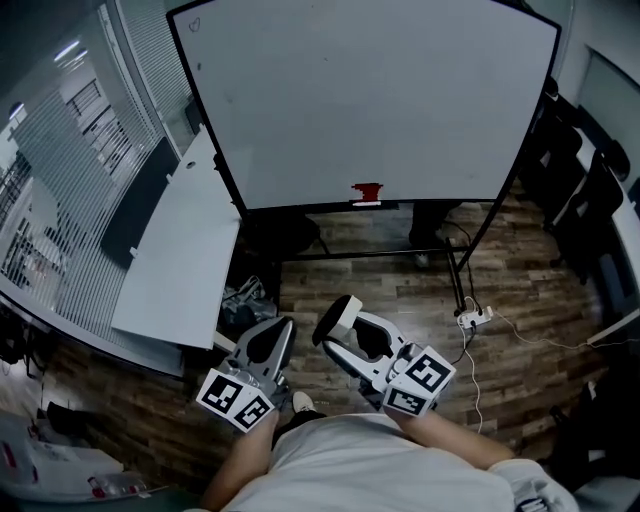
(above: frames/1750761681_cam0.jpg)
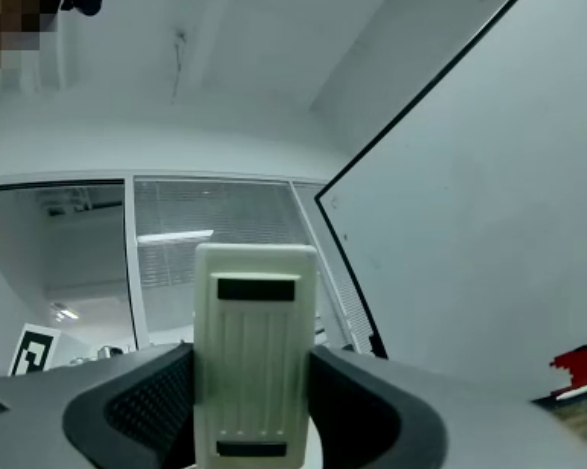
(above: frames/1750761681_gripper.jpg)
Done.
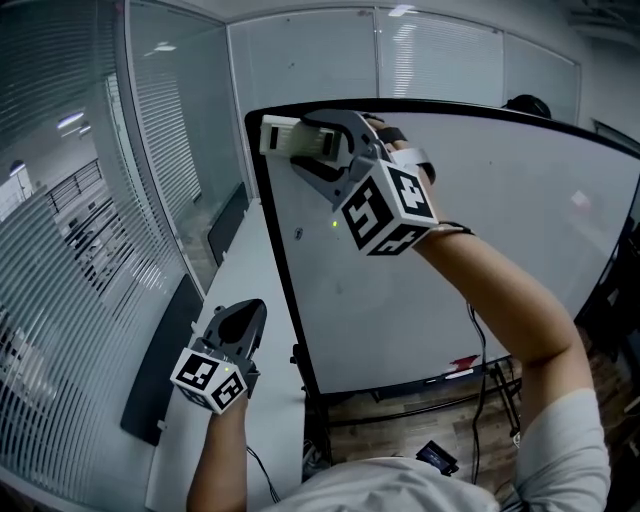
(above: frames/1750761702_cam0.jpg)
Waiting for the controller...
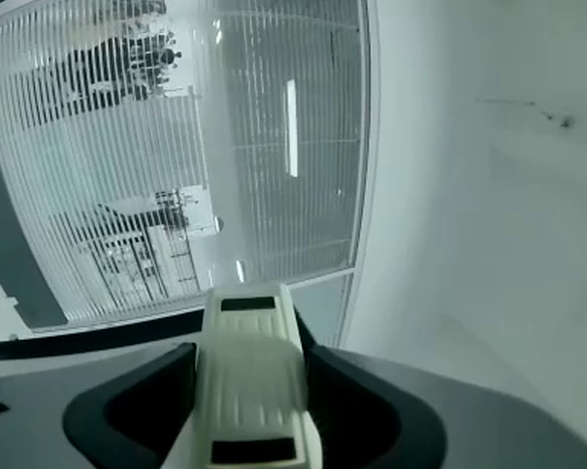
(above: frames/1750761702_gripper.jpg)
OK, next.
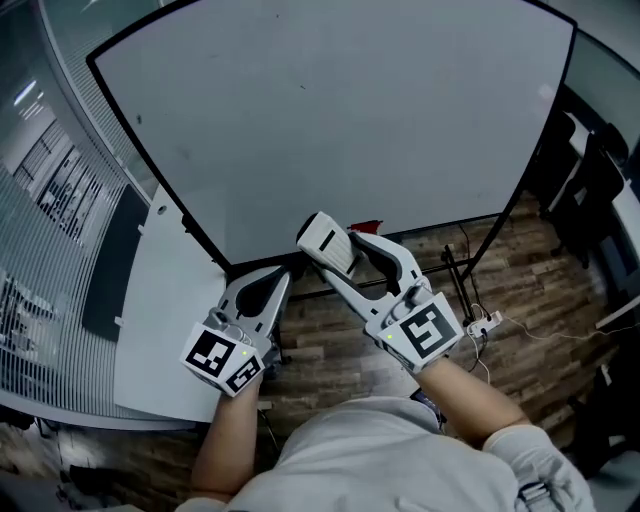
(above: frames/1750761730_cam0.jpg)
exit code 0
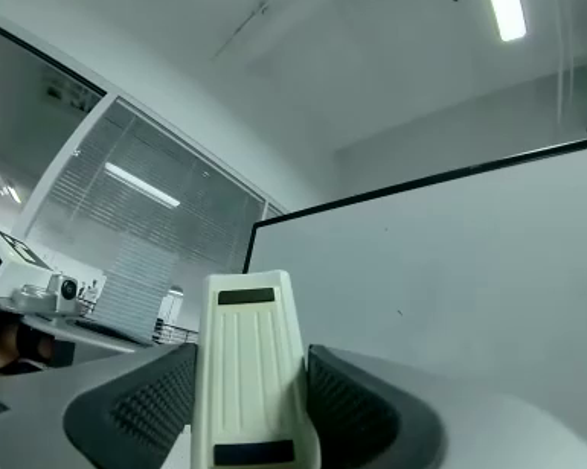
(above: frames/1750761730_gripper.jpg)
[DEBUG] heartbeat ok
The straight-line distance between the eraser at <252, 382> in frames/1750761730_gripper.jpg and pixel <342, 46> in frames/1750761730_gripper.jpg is 2.47 m.
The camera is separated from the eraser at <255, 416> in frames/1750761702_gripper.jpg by 0.08 m.
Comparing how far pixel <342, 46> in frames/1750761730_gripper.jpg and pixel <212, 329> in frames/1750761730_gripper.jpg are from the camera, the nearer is pixel <212, 329> in frames/1750761730_gripper.jpg.
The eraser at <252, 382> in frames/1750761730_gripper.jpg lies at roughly 0.09 m from the camera.
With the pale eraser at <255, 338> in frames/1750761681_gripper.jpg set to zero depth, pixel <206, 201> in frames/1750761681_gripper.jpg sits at 1.38 m.
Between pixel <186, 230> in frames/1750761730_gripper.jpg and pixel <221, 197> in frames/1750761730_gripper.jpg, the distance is 0.36 m.
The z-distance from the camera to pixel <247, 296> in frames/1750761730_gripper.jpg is 0.11 m.
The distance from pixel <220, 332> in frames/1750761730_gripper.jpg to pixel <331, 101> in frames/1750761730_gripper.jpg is 2.70 m.
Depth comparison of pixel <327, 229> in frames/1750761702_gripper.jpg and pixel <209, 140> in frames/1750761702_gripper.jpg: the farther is pixel <327, 229> in frames/1750761702_gripper.jpg.
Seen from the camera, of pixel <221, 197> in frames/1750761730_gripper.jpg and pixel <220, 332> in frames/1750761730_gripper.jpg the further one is pixel <221, 197> in frames/1750761730_gripper.jpg.
